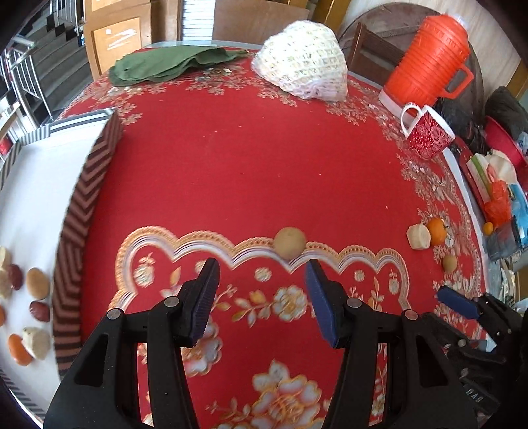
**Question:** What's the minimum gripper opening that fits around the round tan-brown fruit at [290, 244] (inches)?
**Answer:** 1.0 inches

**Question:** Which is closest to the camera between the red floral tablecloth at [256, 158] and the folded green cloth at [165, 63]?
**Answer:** the red floral tablecloth

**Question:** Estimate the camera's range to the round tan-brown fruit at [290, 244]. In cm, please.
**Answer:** 14.4 centimeters

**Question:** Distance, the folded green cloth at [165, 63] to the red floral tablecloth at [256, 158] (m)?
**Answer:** 0.252 meters

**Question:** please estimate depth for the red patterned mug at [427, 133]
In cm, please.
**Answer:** 24.7 centimeters

